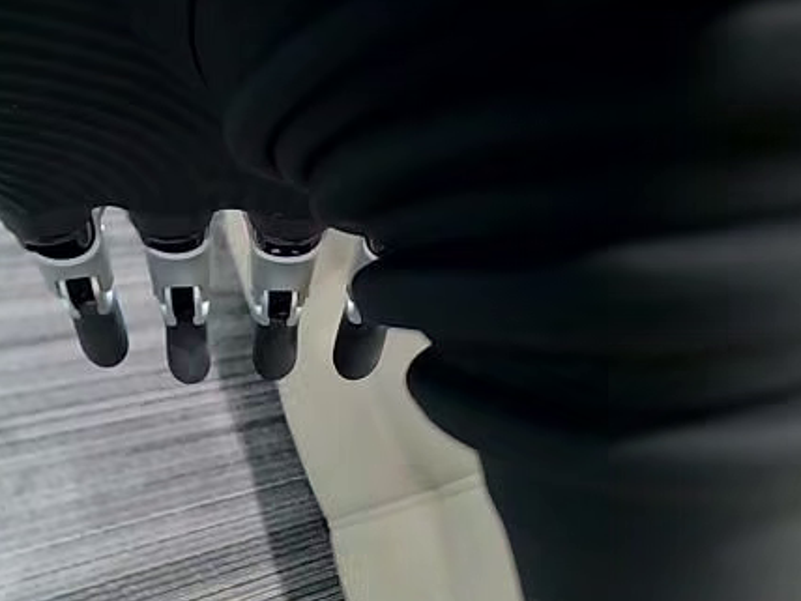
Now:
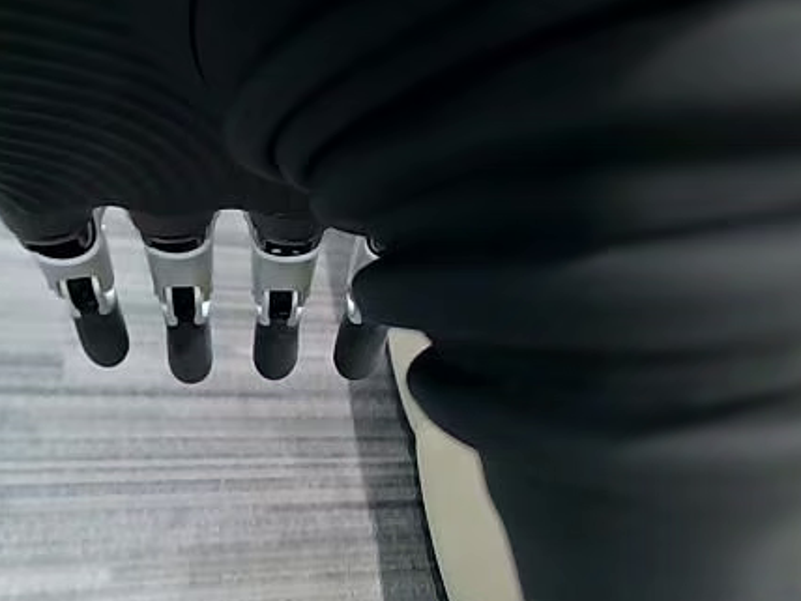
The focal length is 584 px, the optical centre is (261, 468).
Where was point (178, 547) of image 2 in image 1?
[30, 512]
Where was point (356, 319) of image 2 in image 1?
on the gripper
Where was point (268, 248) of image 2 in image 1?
on the gripper
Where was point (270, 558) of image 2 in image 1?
[134, 506]
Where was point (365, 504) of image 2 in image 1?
[232, 428]
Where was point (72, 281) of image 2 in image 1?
on the gripper
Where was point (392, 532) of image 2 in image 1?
[263, 451]
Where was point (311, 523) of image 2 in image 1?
[175, 460]
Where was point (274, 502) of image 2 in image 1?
[130, 445]
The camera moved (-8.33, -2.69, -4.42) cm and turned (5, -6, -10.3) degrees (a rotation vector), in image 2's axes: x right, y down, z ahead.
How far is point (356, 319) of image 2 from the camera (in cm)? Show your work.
In image 1: it moves with the camera, so can't triangulate
Estimated depth ≈ 16.4 cm
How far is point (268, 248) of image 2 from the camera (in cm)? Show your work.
In image 1: it moves with the camera, so can't triangulate
Estimated depth ≈ 15.1 cm
